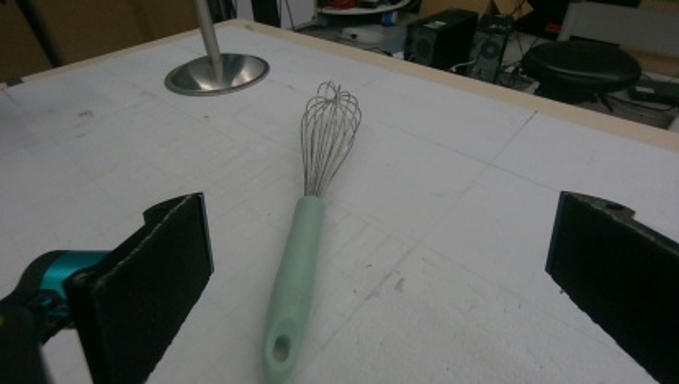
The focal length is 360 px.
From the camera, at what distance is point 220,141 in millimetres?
374

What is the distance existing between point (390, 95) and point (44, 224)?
1.213 ft

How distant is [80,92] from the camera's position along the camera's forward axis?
1.584ft

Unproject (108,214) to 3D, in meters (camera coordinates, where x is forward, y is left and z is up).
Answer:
(0.293, 0.191, -0.019)

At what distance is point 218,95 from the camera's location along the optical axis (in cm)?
46.0

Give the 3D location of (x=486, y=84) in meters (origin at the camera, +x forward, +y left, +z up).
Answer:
(0.454, -0.189, 0.139)

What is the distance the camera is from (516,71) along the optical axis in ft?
5.99

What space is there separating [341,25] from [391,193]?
8.859 ft

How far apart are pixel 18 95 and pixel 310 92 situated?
0.40 meters

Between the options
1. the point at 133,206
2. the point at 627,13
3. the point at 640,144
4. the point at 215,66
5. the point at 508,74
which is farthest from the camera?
the point at 508,74

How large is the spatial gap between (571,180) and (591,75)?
0.87 meters

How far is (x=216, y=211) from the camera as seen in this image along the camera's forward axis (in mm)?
292

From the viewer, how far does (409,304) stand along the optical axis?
0.22 meters

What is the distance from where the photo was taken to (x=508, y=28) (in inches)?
62.16

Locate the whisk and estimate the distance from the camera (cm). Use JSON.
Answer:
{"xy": [310, 247], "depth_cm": 23.3}

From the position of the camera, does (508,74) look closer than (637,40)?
No

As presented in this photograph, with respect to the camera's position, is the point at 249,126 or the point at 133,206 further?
the point at 249,126

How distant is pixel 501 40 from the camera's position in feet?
5.11
